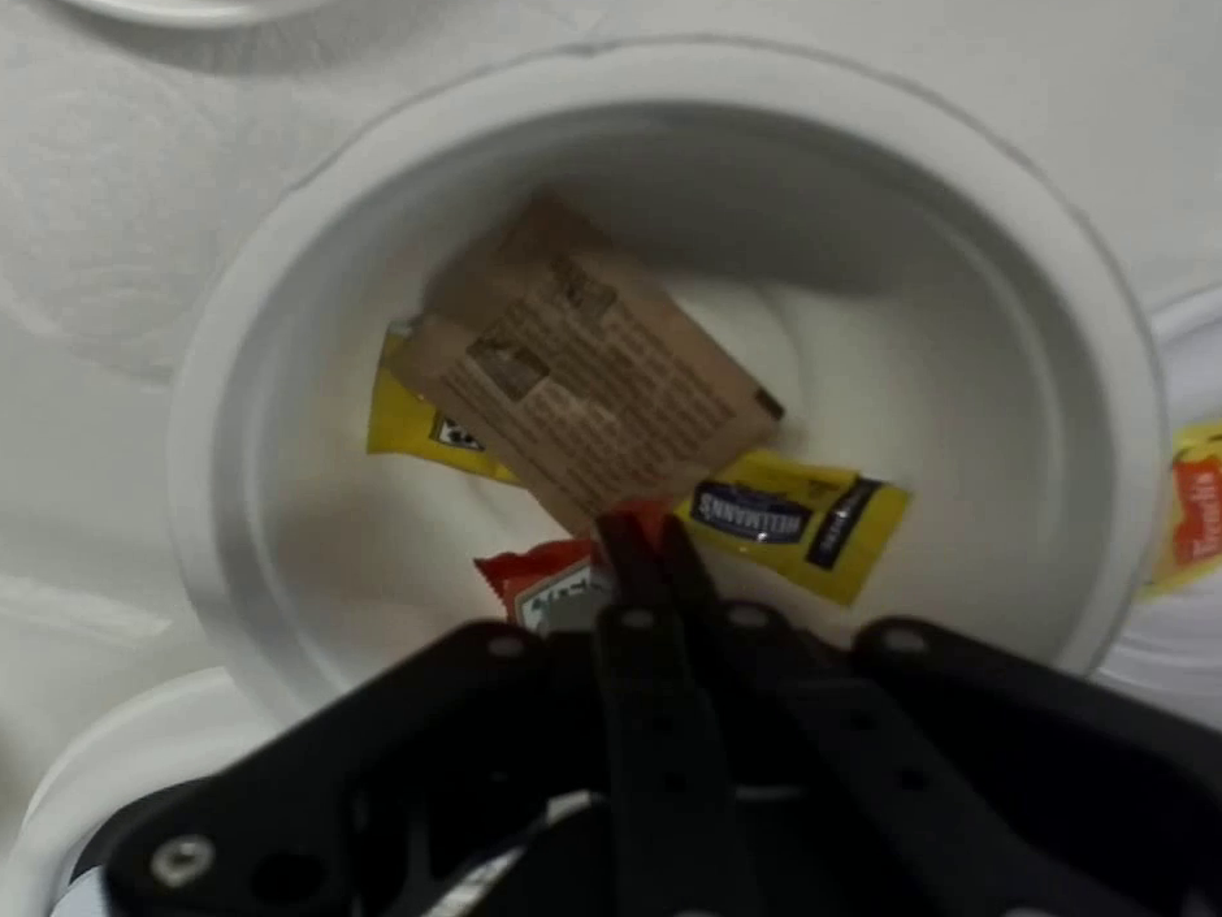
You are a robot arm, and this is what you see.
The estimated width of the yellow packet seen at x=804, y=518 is 0.9 inches.
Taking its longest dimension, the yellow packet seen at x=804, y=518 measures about 1.5 inches.
